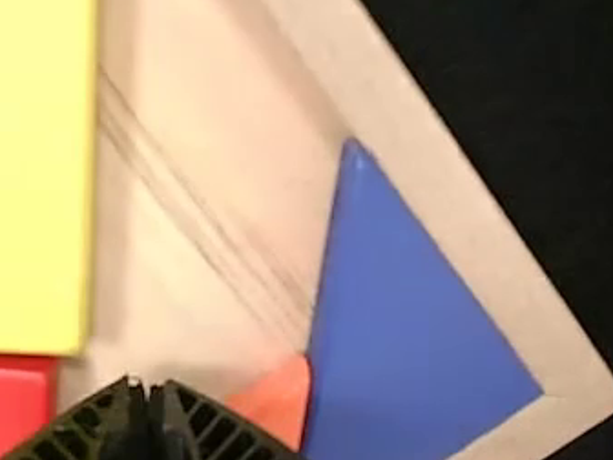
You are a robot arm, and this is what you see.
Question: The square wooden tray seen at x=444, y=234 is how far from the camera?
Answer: about 4.7 inches

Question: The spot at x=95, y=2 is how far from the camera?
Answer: about 4.2 inches

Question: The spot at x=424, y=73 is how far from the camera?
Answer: about 4.7 inches

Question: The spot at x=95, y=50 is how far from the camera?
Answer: about 4.2 inches

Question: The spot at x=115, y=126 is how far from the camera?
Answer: about 4.5 inches

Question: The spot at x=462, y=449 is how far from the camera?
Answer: about 5.2 inches

